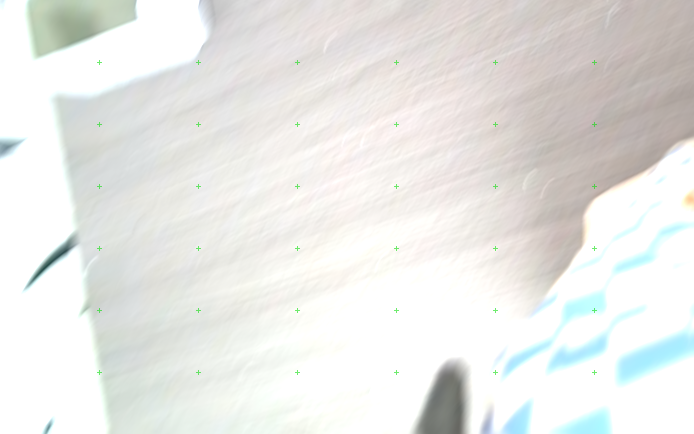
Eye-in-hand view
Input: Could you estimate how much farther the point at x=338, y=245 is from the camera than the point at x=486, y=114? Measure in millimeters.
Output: Approximately 62 mm
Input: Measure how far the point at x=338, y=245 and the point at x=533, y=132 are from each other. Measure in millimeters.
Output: Approximately 158 mm
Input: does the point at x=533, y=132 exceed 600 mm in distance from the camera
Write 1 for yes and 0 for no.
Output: 0
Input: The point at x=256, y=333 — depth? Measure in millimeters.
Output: Approximately 396 mm
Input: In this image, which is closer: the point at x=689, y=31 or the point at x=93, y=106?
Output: The point at x=689, y=31
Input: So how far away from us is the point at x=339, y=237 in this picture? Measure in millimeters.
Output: Approximately 357 mm
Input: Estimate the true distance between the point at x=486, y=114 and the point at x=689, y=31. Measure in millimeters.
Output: Approximately 135 mm
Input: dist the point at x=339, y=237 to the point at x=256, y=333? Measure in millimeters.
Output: Approximately 95 mm
